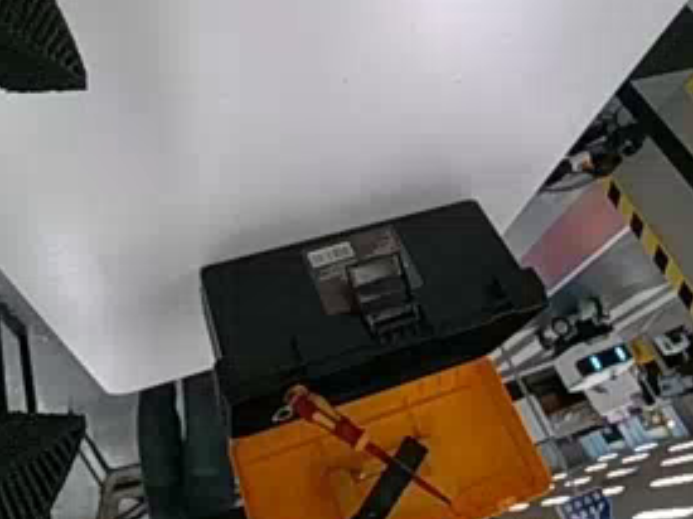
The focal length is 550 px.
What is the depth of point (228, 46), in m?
0.336
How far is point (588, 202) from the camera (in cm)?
300.4
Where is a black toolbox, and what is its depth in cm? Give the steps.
Pixel: (346, 311)
Opposite edges: (218, 353), (533, 272)
Span in pixels = √((533 − 218)² + (353 − 272)²) = 325 px
Actual span ≈ 33.7 cm
Distance = focal length × actual span / span in pixels = 550 × 33.7 / 325 = 57.0 cm
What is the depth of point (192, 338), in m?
0.729
